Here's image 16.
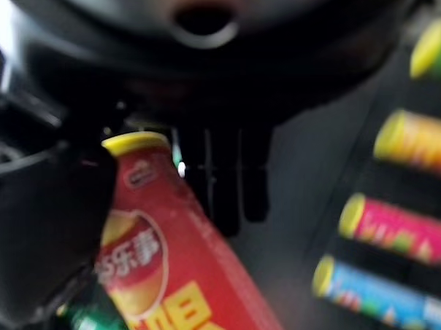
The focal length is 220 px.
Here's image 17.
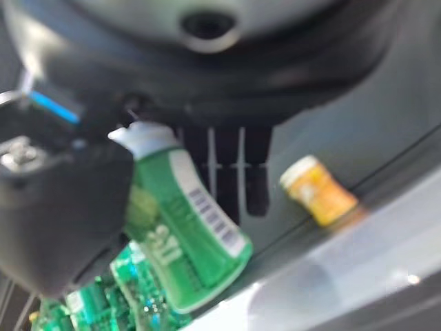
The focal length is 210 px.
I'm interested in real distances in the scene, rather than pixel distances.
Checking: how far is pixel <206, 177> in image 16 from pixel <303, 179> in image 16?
45.4 cm
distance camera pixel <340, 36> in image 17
6.6 cm
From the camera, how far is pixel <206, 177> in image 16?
11.8 cm
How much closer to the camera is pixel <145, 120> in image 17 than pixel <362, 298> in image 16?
25.5 cm
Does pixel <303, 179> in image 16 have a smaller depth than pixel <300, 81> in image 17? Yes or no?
No
